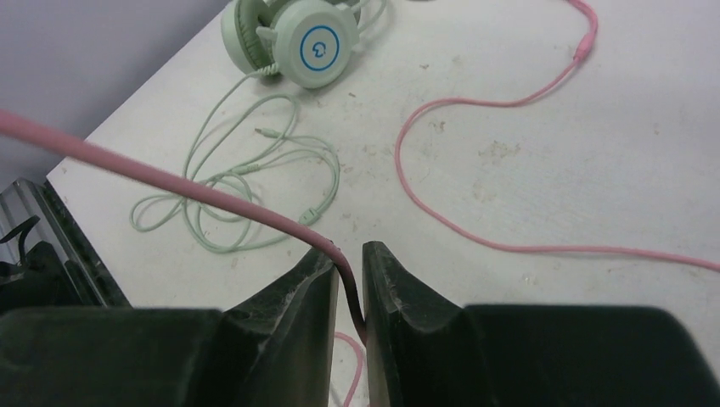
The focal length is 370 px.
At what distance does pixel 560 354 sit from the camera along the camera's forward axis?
31 mm

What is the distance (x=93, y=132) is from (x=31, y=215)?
159 mm

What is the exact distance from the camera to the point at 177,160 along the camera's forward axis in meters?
0.500

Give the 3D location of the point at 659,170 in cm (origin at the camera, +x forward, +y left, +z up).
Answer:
(29.5, -24.5, 2.7)

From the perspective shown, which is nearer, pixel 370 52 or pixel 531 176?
pixel 531 176

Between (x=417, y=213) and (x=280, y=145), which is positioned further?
(x=280, y=145)

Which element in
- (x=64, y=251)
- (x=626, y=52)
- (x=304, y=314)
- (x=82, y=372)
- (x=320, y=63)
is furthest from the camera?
(x=64, y=251)

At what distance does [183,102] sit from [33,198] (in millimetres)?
277

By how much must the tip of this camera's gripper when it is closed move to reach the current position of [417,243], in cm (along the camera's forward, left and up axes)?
(18.1, -5.7, -1.8)

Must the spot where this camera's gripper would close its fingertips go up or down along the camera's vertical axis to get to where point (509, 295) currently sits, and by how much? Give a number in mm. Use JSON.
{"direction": "down", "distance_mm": 54}

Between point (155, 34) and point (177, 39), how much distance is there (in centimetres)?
3.7

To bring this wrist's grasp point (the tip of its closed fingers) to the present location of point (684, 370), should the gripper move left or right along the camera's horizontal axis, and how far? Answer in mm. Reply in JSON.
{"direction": "right", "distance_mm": 30}

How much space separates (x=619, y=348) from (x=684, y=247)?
0.316 meters

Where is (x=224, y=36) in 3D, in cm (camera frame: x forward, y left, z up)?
(45.7, 16.6, 20.9)

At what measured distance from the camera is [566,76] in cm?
36.7

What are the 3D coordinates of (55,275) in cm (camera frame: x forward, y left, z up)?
(44.2, 36.7, -8.9)

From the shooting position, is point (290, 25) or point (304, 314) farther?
point (290, 25)

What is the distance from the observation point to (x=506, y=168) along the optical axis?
33.9 centimetres

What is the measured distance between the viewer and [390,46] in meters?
0.476

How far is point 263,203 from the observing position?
1.352 ft

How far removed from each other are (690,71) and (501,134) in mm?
170

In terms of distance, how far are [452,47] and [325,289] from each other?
409 mm

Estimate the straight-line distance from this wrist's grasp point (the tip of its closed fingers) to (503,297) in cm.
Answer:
18.8

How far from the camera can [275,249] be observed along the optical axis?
377mm

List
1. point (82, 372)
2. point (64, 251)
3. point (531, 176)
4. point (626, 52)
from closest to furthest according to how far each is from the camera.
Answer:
1. point (82, 372)
2. point (531, 176)
3. point (626, 52)
4. point (64, 251)

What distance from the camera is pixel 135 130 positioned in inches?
22.50

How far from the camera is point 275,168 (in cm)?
43.3
